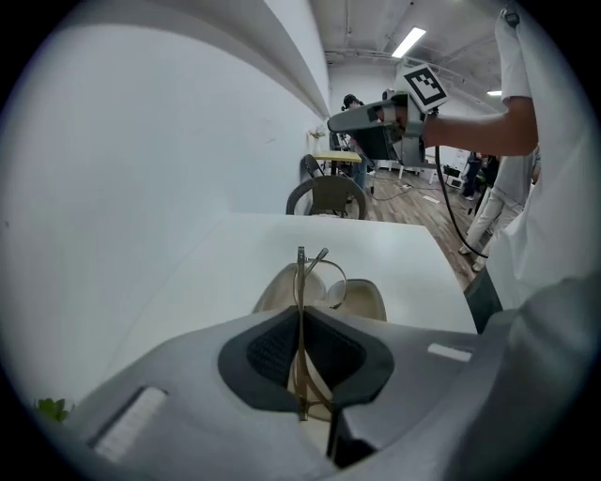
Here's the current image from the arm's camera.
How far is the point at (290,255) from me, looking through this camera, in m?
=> 0.285 m
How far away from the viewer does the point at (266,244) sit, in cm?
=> 31.4 cm
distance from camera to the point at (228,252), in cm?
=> 30.4 cm
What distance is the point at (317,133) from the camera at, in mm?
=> 1354 mm
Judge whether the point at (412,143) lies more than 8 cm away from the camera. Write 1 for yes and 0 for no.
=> 1
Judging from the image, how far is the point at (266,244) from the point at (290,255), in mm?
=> 68 mm
